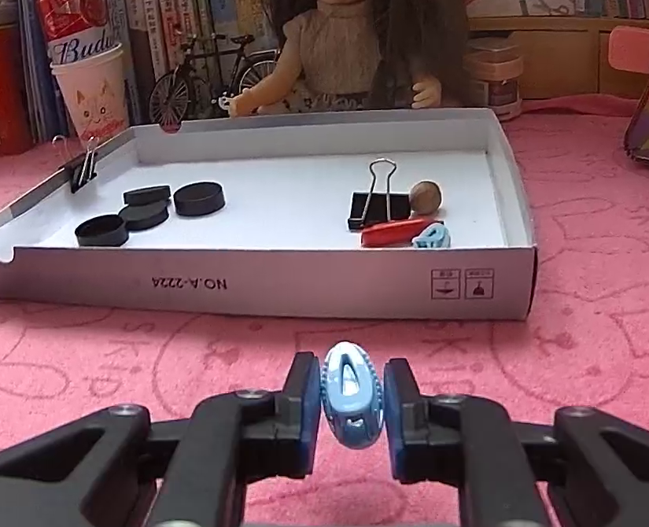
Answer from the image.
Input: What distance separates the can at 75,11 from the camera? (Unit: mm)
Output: 503 millimeters
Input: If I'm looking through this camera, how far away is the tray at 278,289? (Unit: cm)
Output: 26.2 centimeters
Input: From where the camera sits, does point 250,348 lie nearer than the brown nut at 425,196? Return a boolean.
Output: True
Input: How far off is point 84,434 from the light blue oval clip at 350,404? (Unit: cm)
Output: 5.6 centimeters
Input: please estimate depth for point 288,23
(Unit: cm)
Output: 51.4 centimeters
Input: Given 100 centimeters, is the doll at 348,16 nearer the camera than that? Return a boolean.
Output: True
